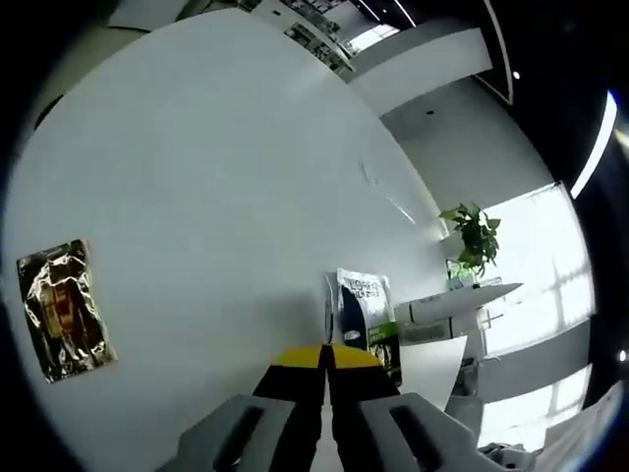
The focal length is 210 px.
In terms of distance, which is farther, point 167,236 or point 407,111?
point 407,111

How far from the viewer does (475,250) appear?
858 mm

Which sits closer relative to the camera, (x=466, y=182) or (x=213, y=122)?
(x=213, y=122)

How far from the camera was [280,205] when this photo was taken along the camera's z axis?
6.57 inches

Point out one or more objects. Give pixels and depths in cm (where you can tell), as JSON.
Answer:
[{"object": "white table", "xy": [216, 177], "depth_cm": 12.4}, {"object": "potted plant", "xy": [472, 236], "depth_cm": 85.9}, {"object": "shiny foil sachet", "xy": [66, 308]}]

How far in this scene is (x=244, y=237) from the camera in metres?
0.130

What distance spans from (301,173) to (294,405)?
0.198 metres

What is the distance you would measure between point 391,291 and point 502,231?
2440mm

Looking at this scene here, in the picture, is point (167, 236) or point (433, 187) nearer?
point (167, 236)

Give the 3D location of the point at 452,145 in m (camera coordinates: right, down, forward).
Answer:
(1.685, -1.357, 2.096)

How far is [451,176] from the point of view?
6.984 ft

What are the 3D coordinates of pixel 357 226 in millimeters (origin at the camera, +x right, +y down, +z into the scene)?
(42, -28, 261)

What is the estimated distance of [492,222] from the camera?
0.838m

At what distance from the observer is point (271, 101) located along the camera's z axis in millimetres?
205

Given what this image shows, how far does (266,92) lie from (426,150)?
9.163 feet

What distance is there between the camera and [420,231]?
590mm

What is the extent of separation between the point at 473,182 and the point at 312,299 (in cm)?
269.4

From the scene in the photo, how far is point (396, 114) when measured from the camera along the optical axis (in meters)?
2.580
